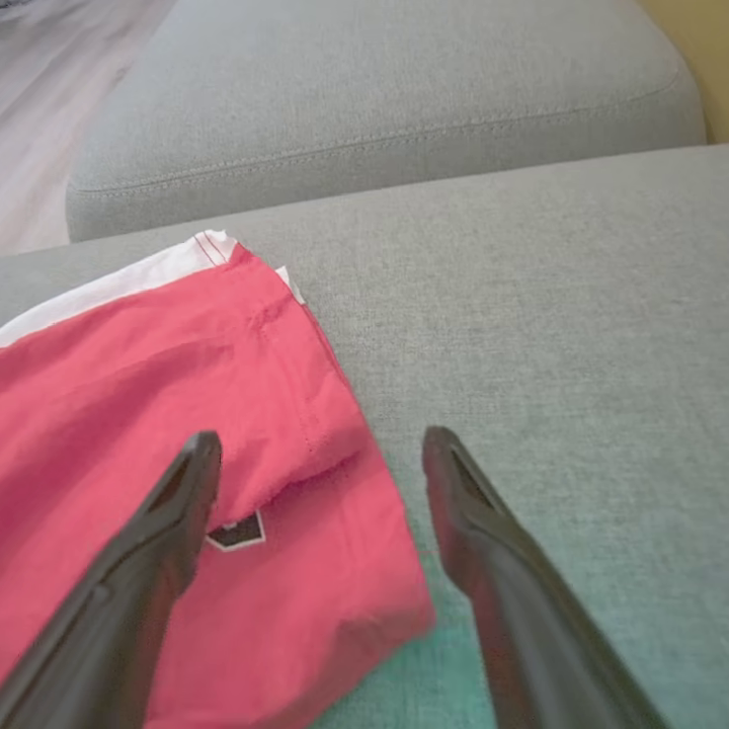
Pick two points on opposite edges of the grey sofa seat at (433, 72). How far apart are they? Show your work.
Physical size ≈ 50.1 cm
Edges: (91, 126), (663, 37)
Size in the image = √((663 - 91)² + (126 - 37)²) = 579 px
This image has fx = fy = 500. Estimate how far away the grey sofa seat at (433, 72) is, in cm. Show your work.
Distance from the camera = focal length × physical size / size in the image = 500 × 50.1 / 579 = 43.3 cm
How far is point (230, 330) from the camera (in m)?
0.19
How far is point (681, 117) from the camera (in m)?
0.36
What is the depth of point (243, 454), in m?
0.15
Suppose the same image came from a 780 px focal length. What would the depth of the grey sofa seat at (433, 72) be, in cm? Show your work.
Distance from the camera = focal length × physical size / size in the image = 780 × 50.1 / 579 = 67.5 cm
